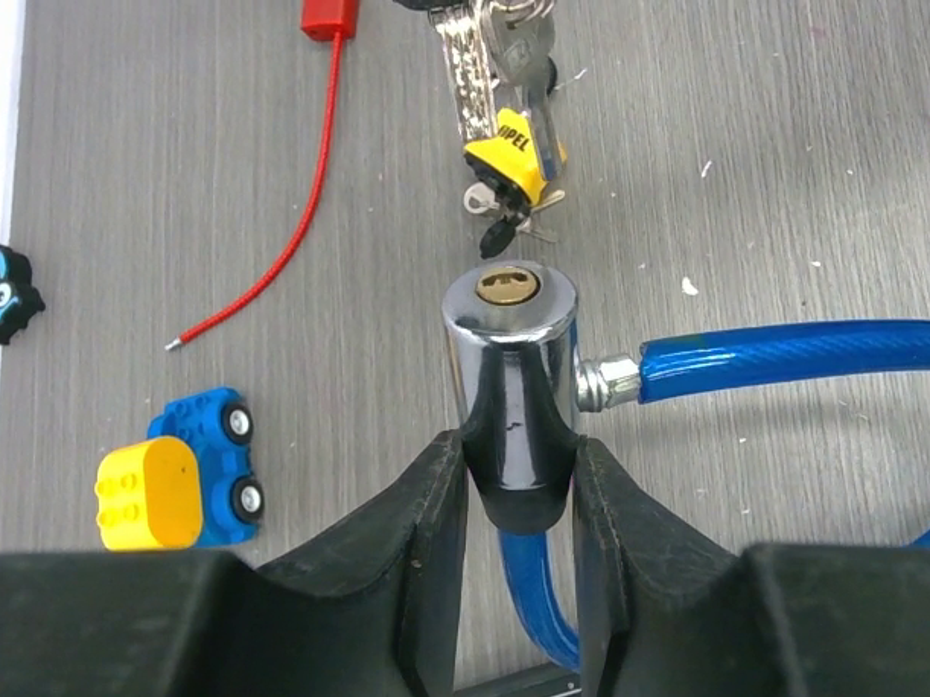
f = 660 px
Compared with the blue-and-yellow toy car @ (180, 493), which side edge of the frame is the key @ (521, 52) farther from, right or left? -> Left.
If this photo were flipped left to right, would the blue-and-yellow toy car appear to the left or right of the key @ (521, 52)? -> Right.
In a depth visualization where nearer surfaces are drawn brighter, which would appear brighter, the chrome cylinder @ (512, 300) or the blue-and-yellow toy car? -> The chrome cylinder.
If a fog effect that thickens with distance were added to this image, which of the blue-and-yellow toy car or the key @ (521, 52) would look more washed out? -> The blue-and-yellow toy car.
